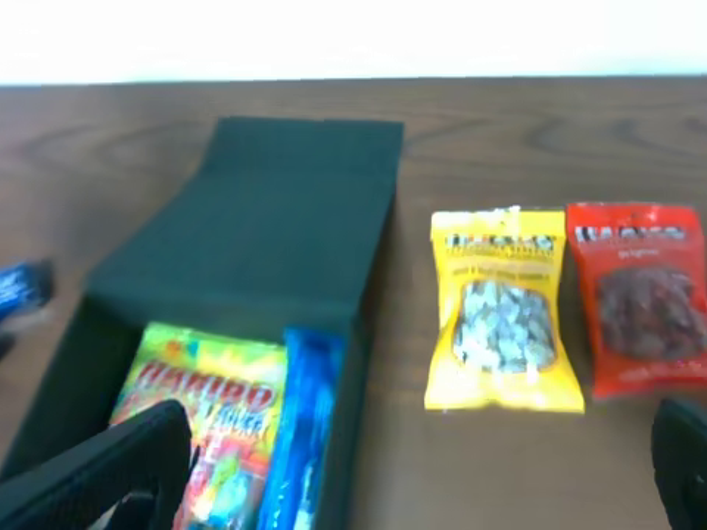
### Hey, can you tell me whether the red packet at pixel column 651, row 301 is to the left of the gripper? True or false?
False

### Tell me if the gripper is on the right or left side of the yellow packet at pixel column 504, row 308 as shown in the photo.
left

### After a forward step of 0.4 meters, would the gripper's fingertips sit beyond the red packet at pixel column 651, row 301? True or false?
True

